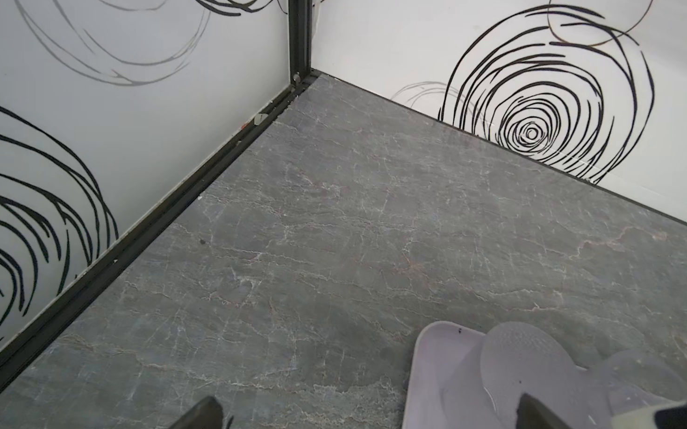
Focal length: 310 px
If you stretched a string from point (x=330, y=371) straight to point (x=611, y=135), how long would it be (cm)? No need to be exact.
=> Estimated: 55 centimeters.
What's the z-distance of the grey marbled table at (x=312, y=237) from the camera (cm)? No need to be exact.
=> Looks like 37 centimeters.
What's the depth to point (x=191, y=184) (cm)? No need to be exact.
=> Point (x=191, y=184) sits about 45 centimeters away.
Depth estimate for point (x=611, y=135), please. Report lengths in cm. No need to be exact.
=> 48 centimeters, roughly.
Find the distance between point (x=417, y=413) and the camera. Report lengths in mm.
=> It's roughly 263 millimeters from the lens.
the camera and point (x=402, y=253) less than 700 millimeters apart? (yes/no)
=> Yes
